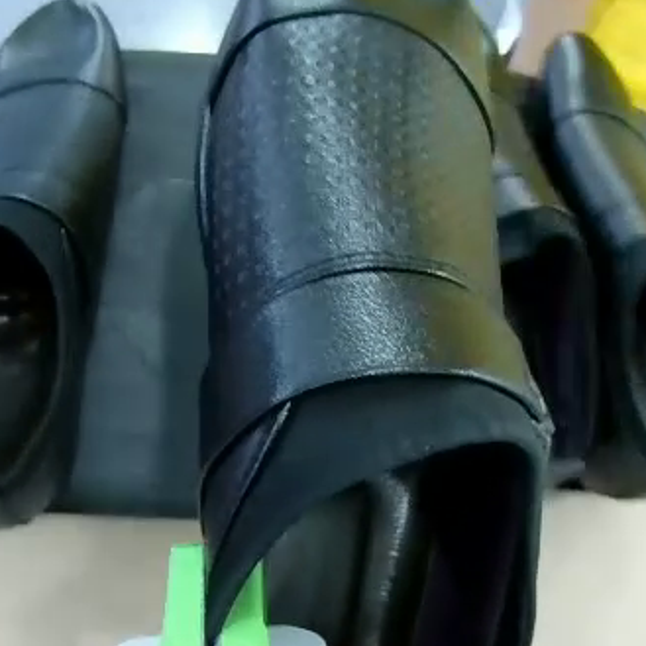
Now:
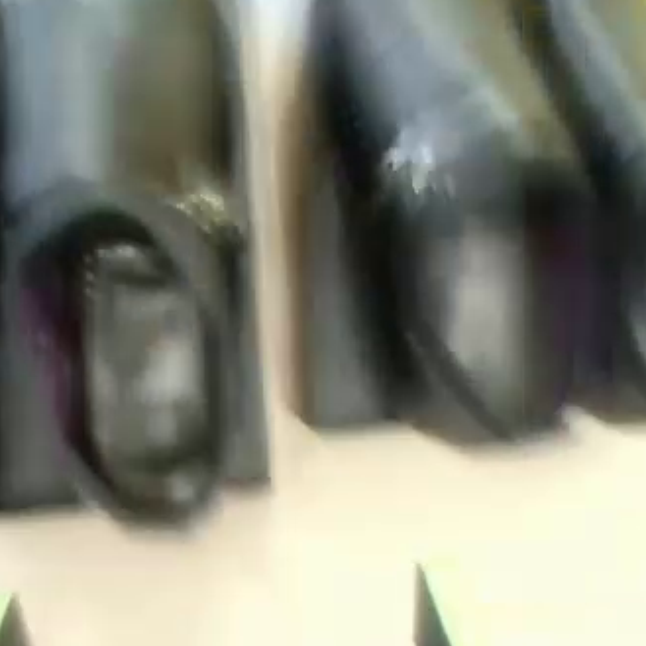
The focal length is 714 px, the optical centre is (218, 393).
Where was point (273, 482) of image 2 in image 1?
hidden
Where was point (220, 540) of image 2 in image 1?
hidden
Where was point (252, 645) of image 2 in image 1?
out of view
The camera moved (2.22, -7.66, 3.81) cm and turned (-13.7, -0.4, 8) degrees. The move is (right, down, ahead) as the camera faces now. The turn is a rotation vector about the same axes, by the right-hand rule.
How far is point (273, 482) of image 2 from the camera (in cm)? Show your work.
Same point in image 1: hidden, so can't triangulate
Depth by eye ~ 38.9 cm
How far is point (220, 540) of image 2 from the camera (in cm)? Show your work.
Same point in image 1: hidden, so can't triangulate
Depth by eye ~ 38.7 cm
